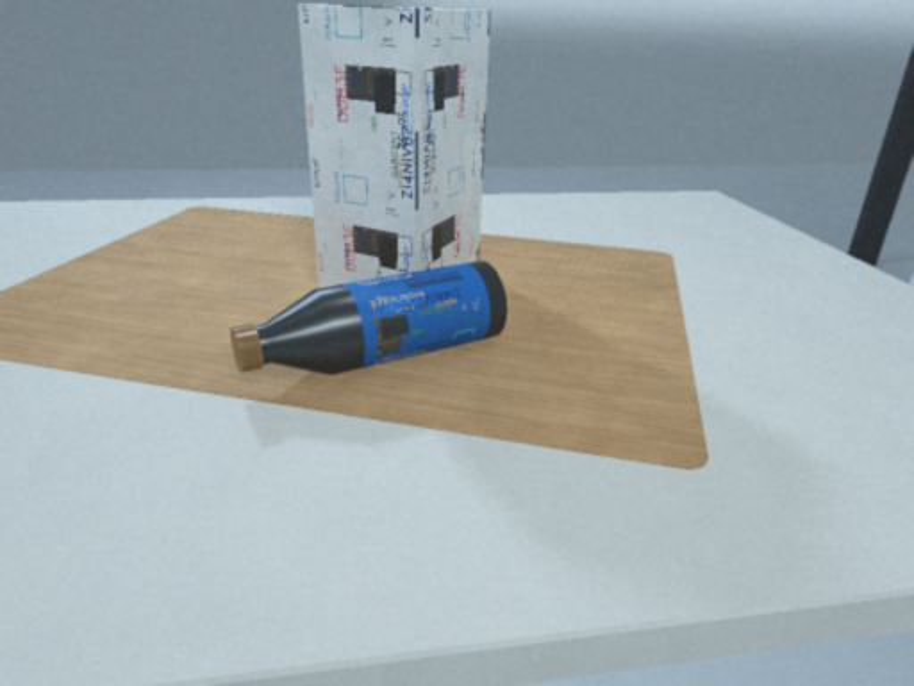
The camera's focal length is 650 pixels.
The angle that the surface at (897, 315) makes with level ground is 0°.
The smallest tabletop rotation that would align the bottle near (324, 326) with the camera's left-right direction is 30°.
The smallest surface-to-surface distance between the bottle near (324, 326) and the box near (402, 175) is 2.2 cm.
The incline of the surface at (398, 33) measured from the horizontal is 90°.
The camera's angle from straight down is 63°.
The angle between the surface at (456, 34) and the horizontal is 90°.
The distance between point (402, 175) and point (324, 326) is 14.4 cm.
